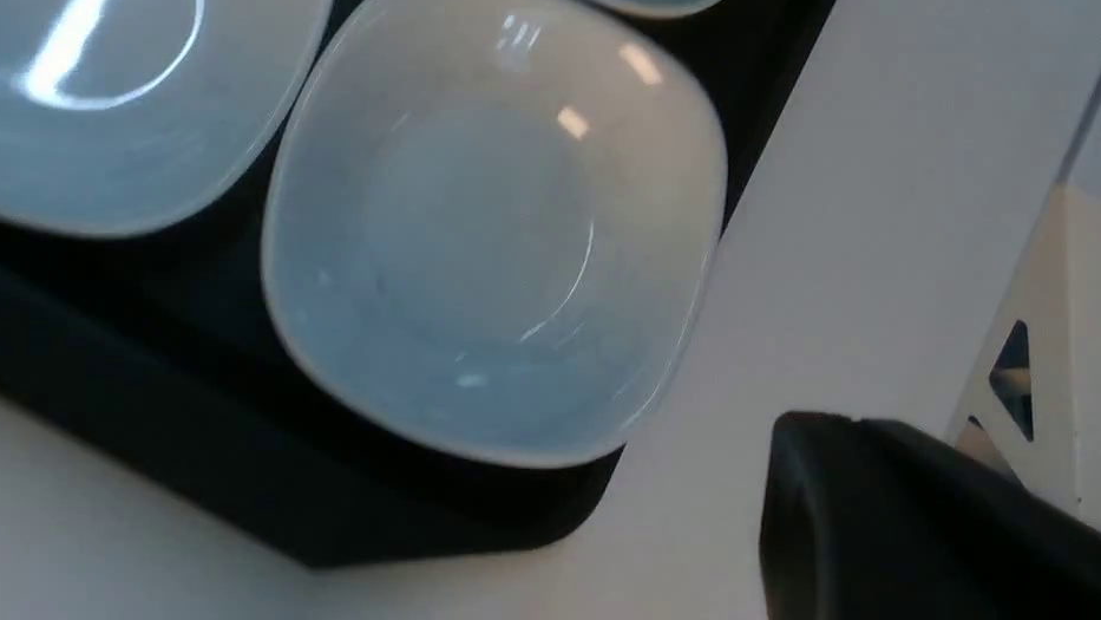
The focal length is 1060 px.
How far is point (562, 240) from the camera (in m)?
0.32
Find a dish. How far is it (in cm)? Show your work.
Position in the image: (499, 181)
Endpoints: (408, 438), (574, 3)
Size in pixels = sqrt((574 - 408)**2 + (438 - 3)**2) = 466 px
True size ~ 13.0 cm
Depth = focal length * true size / size in pixels = 1060 * 13.0 / 466 = 29.6 cm
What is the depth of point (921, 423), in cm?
35.8
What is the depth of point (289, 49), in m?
0.29
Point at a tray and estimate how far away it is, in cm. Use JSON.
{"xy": [111, 332], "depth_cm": 26.9}
